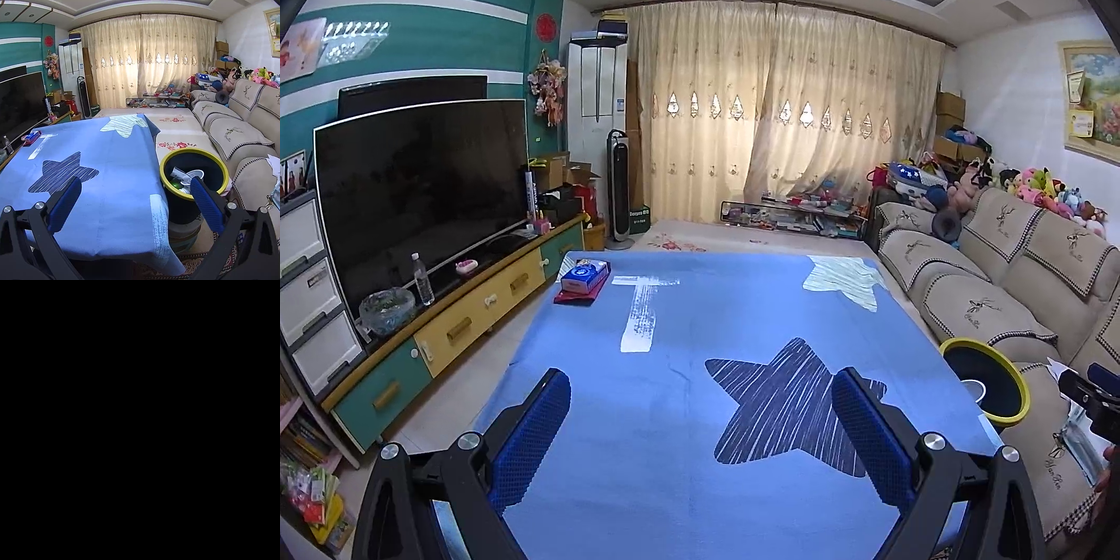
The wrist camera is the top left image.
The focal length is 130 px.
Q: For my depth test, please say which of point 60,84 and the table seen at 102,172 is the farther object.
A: That would be point 60,84.
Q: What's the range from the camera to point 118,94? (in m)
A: It's roughly 2.98 m from the lens.
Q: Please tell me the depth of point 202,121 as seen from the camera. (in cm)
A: Roughly 165 cm.
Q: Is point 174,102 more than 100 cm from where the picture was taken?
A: Yep
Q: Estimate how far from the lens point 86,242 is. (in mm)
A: It's about 173 mm away.
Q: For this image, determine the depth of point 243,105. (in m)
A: The depth is 1.39 m.
